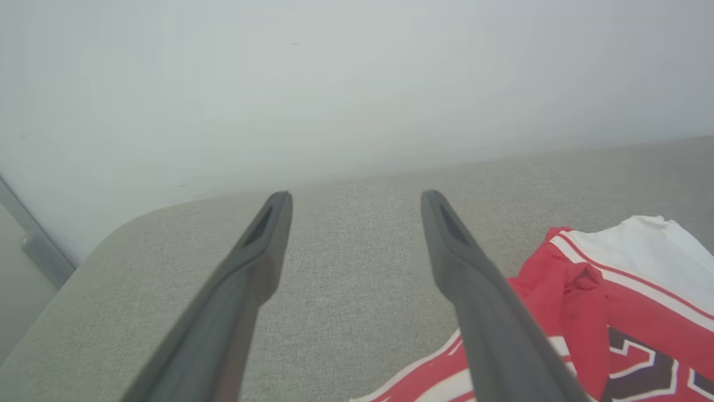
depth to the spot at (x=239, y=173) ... 622 millimeters.
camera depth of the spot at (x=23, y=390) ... 275 millimeters.
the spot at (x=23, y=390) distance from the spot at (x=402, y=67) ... 571 millimeters.
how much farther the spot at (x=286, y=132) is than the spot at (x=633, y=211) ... 247 millimeters.
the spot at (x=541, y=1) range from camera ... 462 millimeters.
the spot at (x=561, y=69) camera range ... 525 millimeters.
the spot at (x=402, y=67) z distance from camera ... 514 millimeters.
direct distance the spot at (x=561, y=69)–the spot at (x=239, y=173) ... 602 millimeters.
